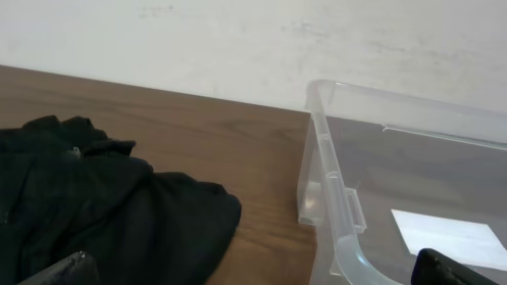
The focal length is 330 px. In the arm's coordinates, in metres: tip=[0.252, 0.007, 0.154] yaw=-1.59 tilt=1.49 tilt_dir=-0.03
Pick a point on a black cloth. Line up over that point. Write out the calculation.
Black cloth: at (72, 197)
Going straight down, the gripper lands: below the picture
Offset right in the picture ≈ -0.117 m
Offset up in the picture ≈ 0.132 m
Picture right, in the arm's axes = (cos(yaw), sin(yaw)) = (cos(-1.59), sin(-1.59)) = (-0.019, -1.000)
Picture up, in the arm's axes = (-sin(yaw), cos(yaw)) = (1.000, -0.019)
Move = offset right × picture right + offset up × picture up = -0.117 × (-0.019, -1.000) + 0.132 × (1.000, -0.019) = (0.134, 0.114) m
Target = tip + move = (0.252, 0.007) + (0.134, 0.114) = (0.386, 0.121) m
Length of the move = √(0.134² + 0.114²) = 0.176 m
Already lined up (within 0.02 m)? 0.176 ≥ 0.02, so no
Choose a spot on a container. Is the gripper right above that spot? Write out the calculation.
Container: at (442, 176)
Going straight down, the gripper lands: below the picture
Offset right in the picture ≈ 0.261 m
Offset up in the picture ≈ 0.268 m
Picture right, in the arm's axes = (cos(yaw), sin(yaw)) = (cos(-1.59), sin(-1.59)) = (-0.019, -1.000)
Picture up, in the arm's axes = (-sin(yaw), cos(yaw)) = (1.000, -0.019)
Move = offset right × picture right + offset up × picture up = 0.261 × (-0.019, -1.000) + 0.268 × (1.000, -0.019) = (0.263, -0.266) m
Target = tip + move = (0.252, 0.007) + (0.263, -0.266) = (0.515, -0.259) m
Length of the move = √(0.263² + (-0.266)²) = 0.374 m
Lined up (within 0.02 m)? 0.374 ≥ 0.02, so no
